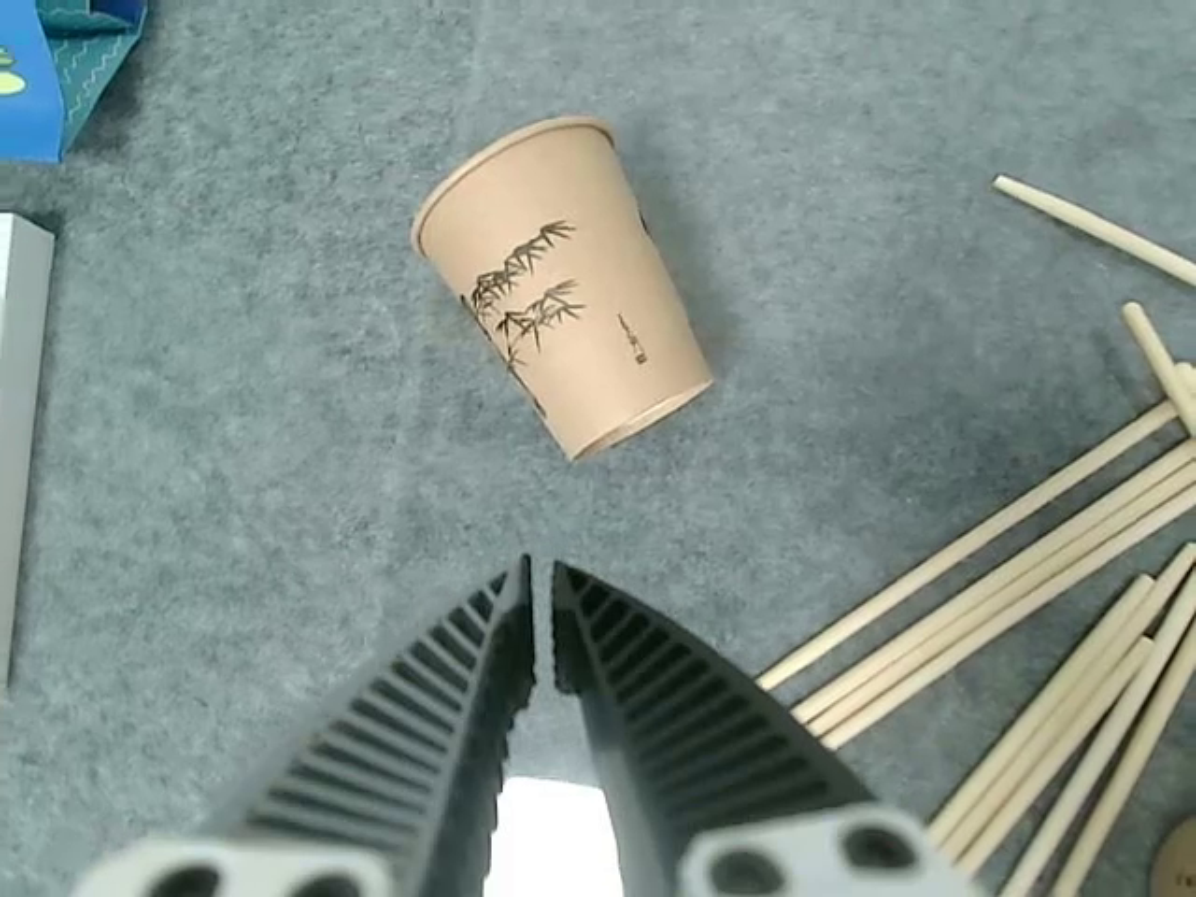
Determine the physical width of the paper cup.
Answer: 2.3 in.
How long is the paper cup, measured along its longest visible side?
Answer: 4.2 in.
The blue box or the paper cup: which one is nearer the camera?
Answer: The paper cup.
